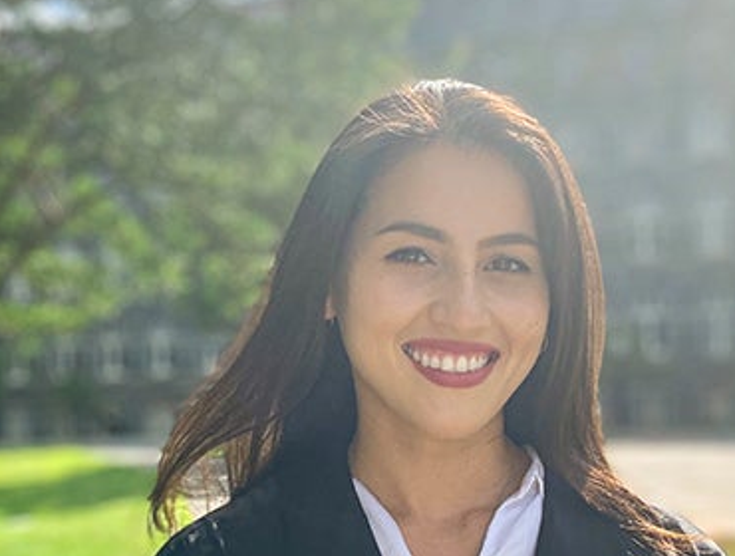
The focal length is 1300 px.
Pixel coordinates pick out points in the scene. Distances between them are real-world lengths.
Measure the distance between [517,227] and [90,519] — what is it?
1973 cm

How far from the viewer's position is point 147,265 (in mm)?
15876

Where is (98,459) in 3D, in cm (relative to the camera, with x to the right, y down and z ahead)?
(-759, 513, 3689)

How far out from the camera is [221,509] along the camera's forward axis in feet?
6.50

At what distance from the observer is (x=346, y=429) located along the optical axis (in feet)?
7.23

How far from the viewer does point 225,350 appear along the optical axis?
2.33 meters

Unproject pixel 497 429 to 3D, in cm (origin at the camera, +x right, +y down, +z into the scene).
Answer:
(22, 26, 221)

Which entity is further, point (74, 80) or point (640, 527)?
point (74, 80)

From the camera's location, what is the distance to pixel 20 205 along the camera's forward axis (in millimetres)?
16723

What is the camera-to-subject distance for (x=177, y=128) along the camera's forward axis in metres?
13.5

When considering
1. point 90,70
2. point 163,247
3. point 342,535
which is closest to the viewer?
point 342,535

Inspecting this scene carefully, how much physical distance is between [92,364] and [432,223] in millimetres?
57896

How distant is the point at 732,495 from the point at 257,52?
1216 centimetres

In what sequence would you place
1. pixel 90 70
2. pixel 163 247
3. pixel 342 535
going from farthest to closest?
pixel 163 247 → pixel 90 70 → pixel 342 535

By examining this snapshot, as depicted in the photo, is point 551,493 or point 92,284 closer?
point 551,493

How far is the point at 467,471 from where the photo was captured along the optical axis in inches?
84.8

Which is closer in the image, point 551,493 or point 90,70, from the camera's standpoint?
point 551,493

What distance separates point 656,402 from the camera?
164 feet

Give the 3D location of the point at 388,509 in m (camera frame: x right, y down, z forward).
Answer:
(0.03, 0.37, 2.10)

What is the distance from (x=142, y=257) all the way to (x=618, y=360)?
3664 cm

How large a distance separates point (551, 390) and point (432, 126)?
50cm

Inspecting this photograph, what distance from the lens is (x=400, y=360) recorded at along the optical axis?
206cm

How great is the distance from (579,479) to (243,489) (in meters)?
0.55
